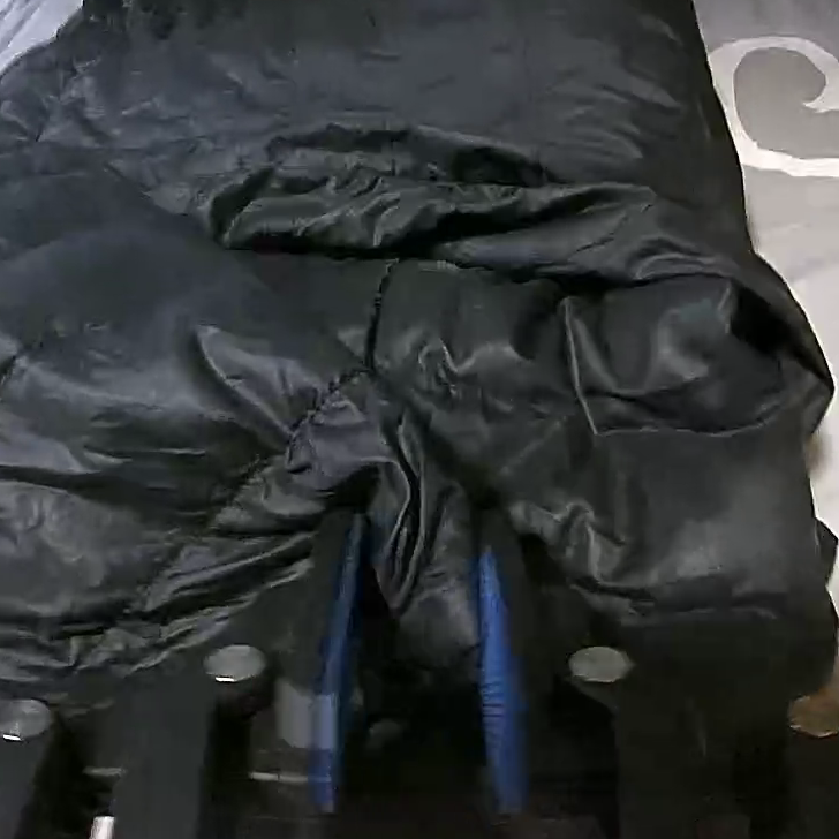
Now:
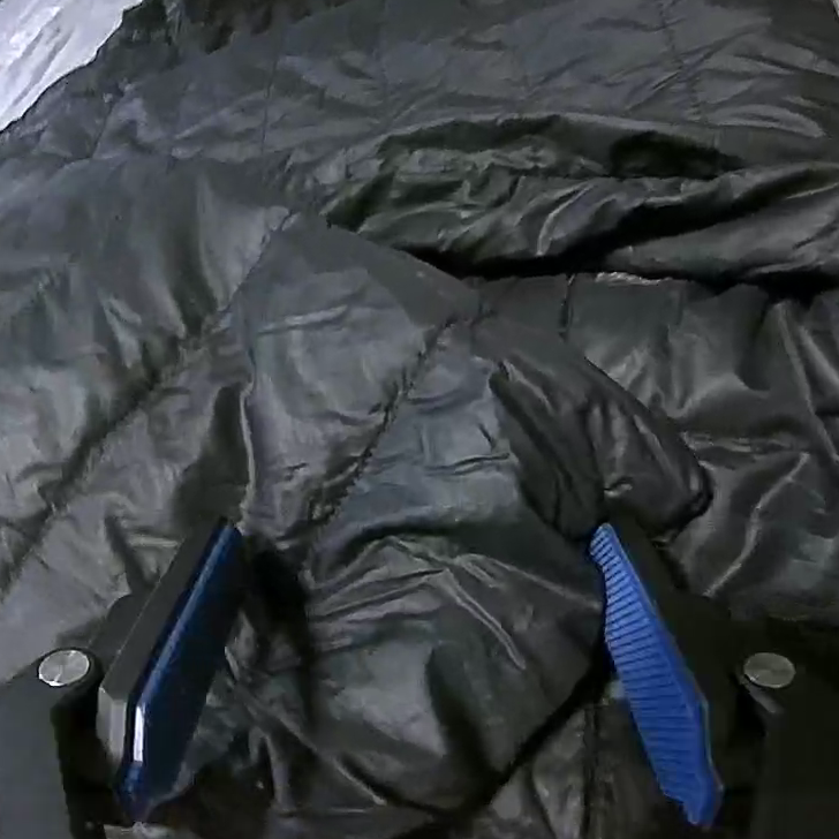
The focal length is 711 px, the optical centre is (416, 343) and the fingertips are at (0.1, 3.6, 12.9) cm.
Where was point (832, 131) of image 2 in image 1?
[650, 155]
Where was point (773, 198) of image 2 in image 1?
[566, 211]
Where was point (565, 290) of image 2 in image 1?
[386, 271]
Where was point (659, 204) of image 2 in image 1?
[469, 210]
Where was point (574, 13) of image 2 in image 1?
[456, 35]
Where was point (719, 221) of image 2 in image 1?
[520, 227]
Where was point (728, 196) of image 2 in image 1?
[527, 207]
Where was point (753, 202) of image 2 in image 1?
[548, 213]
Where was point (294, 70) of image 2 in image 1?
[221, 68]
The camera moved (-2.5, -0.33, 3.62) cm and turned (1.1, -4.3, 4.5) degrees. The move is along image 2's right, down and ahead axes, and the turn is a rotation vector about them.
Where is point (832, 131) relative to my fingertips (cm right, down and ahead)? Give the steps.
Same point in image 1: (650, 155)
Lens distortion: too large to triangulate
Depth ≈ 14.1 cm
Right of the camera ≈ 9.8 cm
Down from the camera ≈ -5.0 cm
From the fingertips = (right, down, depth) - fingertips = (9.8, -5.0, 14.1) - (0.1, 3.6, 12.9) = (9.7, -8.6, 1.2) cm
Between the fingers? no
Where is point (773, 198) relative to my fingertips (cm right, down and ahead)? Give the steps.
Same point in image 1: (566, 211)
Lens distortion: too large to triangulate
Depth ≈ 12.4 cm
Right of the camera ≈ 7.0 cm
Down from the camera ≈ -2.8 cm
From the fingertips = (right, down, depth) - fingertips = (7.0, -2.8, 12.4) - (0.1, 3.6, 12.9) = (6.9, -6.4, -0.5) cm
Between the fingers? no
